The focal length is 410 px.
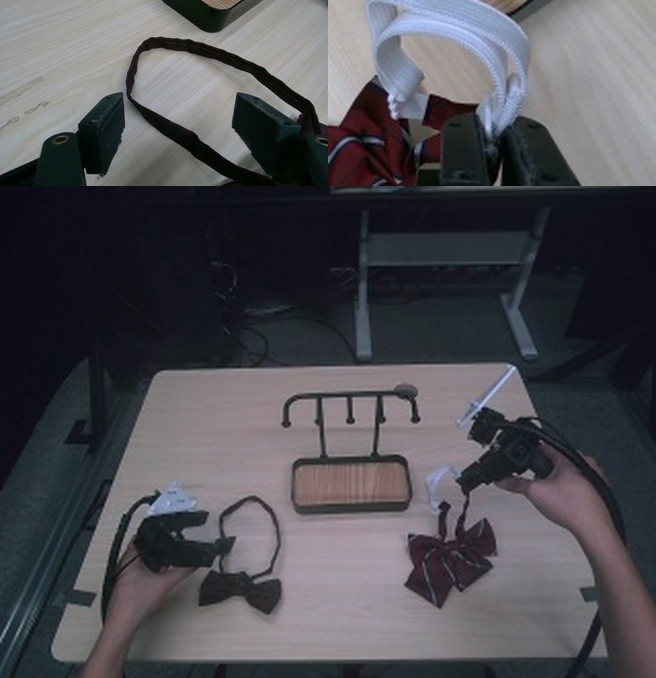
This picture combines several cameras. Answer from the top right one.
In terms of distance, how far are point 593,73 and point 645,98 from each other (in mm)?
33

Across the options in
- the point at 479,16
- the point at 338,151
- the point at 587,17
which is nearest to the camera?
the point at 479,16

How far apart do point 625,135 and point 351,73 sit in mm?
166

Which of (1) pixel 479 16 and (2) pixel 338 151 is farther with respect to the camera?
(2) pixel 338 151

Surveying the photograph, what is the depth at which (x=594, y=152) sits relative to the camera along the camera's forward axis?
0.240 m

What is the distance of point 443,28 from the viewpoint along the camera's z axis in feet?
0.319

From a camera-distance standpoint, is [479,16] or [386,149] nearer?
[479,16]

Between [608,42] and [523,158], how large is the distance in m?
0.178

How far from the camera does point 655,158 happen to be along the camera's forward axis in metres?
0.241

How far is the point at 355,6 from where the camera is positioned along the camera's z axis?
0.248 metres

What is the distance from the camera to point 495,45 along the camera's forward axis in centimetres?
10.0

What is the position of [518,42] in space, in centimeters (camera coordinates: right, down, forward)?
(0.6, -1.2, 10.1)

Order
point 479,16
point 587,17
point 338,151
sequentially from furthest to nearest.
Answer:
point 587,17, point 338,151, point 479,16

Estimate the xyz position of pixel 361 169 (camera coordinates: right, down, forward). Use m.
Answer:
(-0.075, 0.044, 0.226)

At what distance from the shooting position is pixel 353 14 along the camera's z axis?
24.7 cm

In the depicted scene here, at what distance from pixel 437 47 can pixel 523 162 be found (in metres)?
0.170

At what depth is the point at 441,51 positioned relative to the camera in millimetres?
246

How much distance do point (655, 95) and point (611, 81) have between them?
25mm

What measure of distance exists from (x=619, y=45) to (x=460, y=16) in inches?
6.81

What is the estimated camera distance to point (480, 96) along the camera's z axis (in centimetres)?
24.2

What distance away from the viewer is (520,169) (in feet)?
0.279

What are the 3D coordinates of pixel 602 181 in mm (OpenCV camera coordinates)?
(63, 51, 238)
